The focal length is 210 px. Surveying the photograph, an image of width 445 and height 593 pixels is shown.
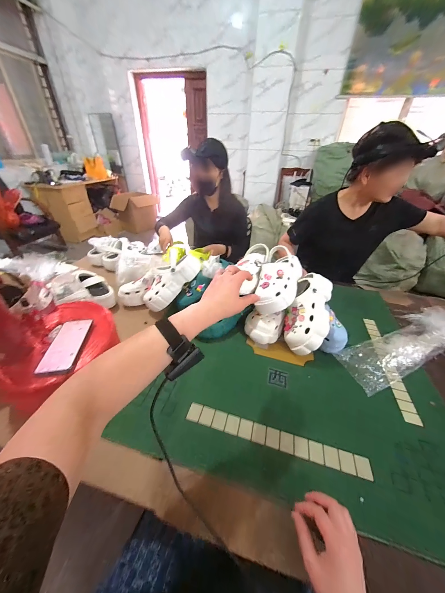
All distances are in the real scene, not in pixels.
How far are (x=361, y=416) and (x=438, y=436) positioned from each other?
0.160m

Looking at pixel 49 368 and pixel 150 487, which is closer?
pixel 150 487

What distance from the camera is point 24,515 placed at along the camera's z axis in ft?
0.541

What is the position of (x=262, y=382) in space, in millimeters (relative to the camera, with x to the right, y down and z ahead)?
(113, 241, 600)

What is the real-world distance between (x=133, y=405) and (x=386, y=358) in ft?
2.426

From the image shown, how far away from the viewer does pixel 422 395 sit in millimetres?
584

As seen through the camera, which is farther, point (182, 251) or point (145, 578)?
point (182, 251)

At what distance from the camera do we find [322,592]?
0.298 meters

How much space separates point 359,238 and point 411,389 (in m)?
0.778

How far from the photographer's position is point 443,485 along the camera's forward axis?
16.70 inches

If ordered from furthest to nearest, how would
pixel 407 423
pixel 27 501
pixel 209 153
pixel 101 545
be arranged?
pixel 209 153
pixel 101 545
pixel 407 423
pixel 27 501

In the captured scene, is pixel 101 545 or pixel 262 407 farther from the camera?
pixel 101 545

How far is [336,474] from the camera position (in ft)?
1.436

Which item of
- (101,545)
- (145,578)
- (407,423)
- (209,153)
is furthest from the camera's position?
(209,153)

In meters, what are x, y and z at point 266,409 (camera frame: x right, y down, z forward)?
(0.114, 0.292, 0.553)

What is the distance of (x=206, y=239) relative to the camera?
54.06 inches

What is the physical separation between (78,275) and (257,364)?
74.0 centimetres

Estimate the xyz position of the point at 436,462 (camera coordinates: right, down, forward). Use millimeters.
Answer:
(460, 357, 458)

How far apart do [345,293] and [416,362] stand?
48.6 cm

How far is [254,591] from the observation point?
0.363 m

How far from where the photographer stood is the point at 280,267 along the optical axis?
0.686 meters

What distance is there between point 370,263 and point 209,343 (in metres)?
1.865

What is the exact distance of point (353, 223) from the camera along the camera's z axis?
1074mm
